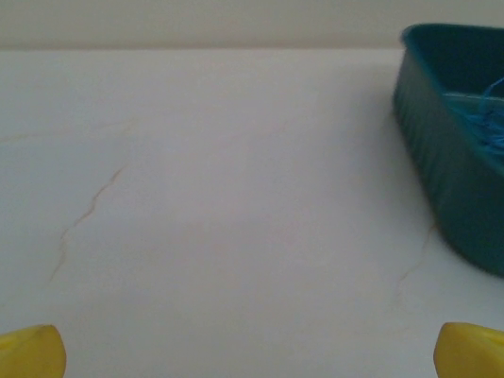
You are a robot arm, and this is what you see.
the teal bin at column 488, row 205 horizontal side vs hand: right
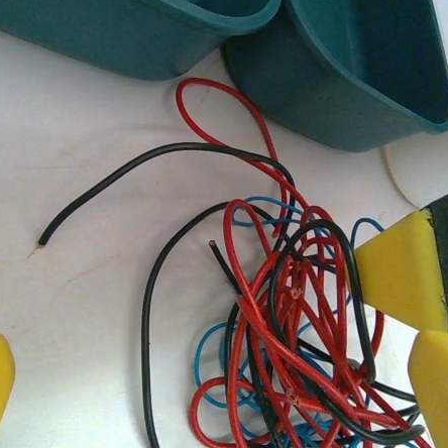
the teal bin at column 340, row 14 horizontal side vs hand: right
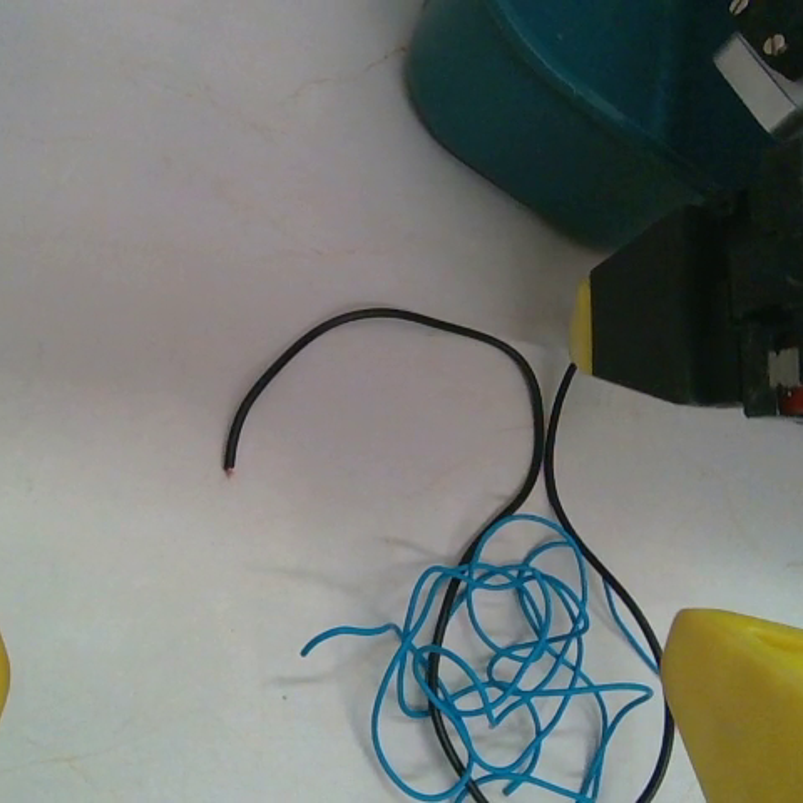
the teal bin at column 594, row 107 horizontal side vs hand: right
